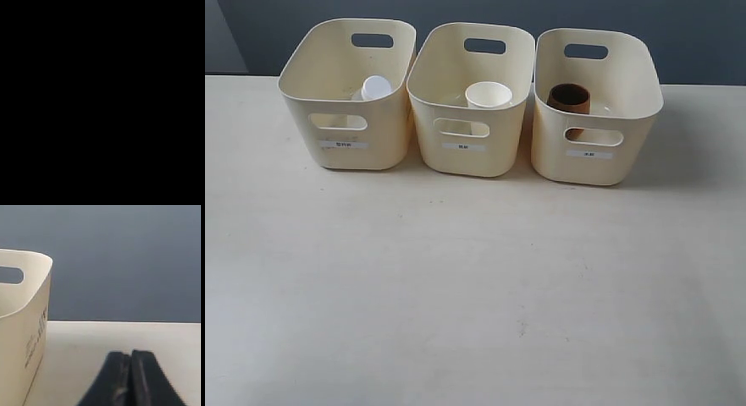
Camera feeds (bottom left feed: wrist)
lens-to-spot at pixel (112, 252) distance: 40.3 inches
distance from camera to the spot at pixel (96, 285): 41.5 inches
the spot at pixel (51, 370) z distance from camera: 22.4 inches
the spot at pixel (112, 252) distance from the spot at pixel (134, 343): 16.8 inches
camera-to-spot at pixel (37, 305) distance: 18.4 inches
